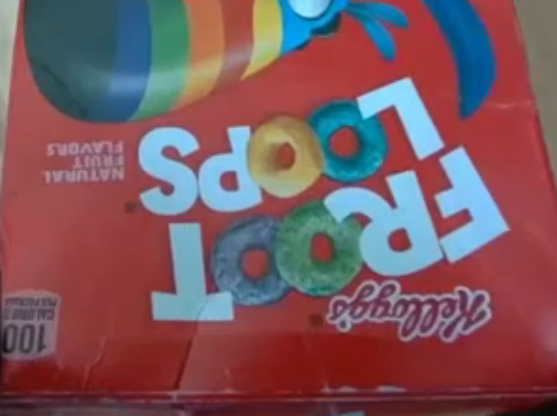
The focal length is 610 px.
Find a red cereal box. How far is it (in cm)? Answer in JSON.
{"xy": [284, 252], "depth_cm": 7.1}
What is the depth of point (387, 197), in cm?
7.3
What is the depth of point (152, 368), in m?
0.066
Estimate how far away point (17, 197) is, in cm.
7.5
